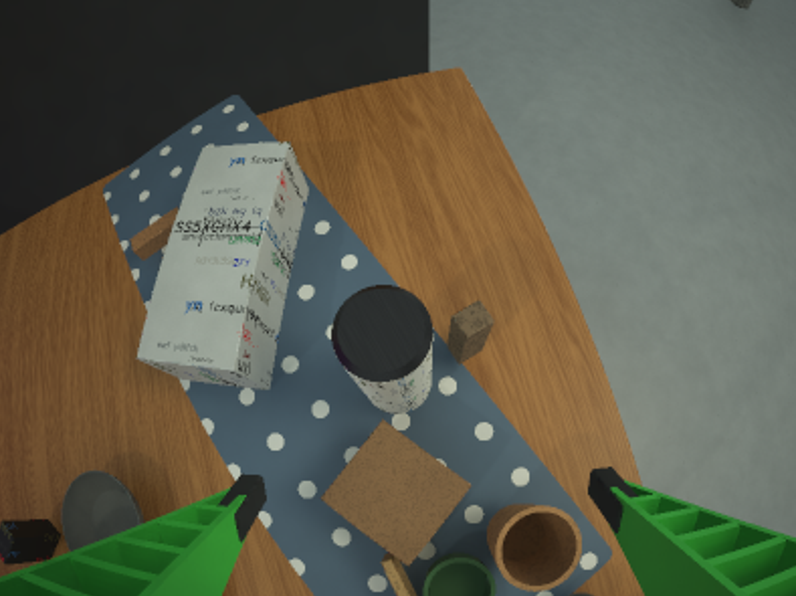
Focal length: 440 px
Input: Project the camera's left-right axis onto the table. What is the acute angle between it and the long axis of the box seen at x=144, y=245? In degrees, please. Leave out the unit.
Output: 32
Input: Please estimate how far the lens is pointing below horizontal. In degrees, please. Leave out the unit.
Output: 67
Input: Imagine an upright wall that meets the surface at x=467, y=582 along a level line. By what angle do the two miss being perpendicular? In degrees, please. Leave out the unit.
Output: 0
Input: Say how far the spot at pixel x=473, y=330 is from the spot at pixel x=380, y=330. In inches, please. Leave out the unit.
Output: 3.2
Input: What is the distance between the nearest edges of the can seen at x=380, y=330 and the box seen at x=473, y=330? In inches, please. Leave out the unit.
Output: 0.9
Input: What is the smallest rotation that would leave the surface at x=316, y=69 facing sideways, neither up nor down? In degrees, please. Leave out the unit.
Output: 0
